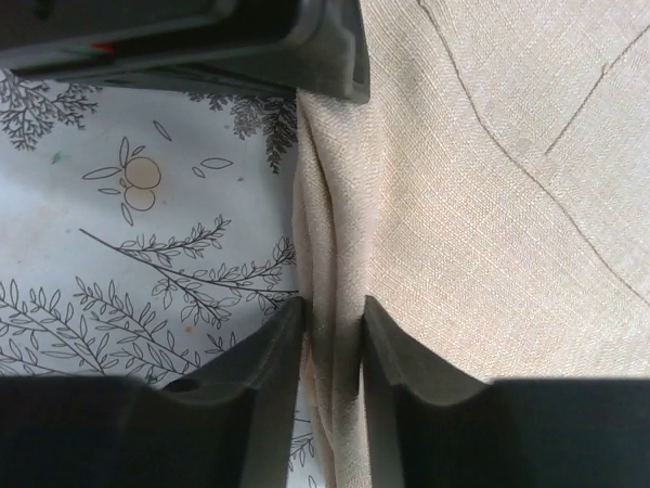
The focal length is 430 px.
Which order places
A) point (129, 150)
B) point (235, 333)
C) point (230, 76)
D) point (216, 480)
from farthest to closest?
point (235, 333)
point (129, 150)
point (230, 76)
point (216, 480)

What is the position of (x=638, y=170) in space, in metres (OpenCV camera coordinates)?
(0.129, -0.030, 0.171)

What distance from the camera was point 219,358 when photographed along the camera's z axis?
9.2 centimetres

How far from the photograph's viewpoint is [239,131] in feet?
0.44

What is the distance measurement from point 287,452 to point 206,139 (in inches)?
3.66

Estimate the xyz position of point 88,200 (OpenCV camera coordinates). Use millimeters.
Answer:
(-71, -13, 128)

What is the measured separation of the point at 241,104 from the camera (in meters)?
0.13

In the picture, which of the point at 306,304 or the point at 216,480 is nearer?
the point at 216,480

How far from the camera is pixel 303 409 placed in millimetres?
165

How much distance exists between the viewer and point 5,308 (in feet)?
0.42

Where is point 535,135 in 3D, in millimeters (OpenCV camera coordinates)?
(79, -41, 158)

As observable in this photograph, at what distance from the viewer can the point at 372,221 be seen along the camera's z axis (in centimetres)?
14.1

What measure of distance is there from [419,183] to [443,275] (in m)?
0.04

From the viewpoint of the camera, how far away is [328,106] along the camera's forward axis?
0.13m

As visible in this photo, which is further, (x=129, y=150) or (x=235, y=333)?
(x=235, y=333)

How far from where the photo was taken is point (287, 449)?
108mm

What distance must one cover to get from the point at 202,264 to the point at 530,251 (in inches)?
4.88

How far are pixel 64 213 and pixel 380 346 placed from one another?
10.0 centimetres

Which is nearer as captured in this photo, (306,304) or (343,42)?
(343,42)

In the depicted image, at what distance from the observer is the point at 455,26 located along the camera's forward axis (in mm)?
136

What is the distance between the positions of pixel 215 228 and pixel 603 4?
6.16 inches

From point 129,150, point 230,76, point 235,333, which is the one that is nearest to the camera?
point 230,76

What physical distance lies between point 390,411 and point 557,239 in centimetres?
13.3
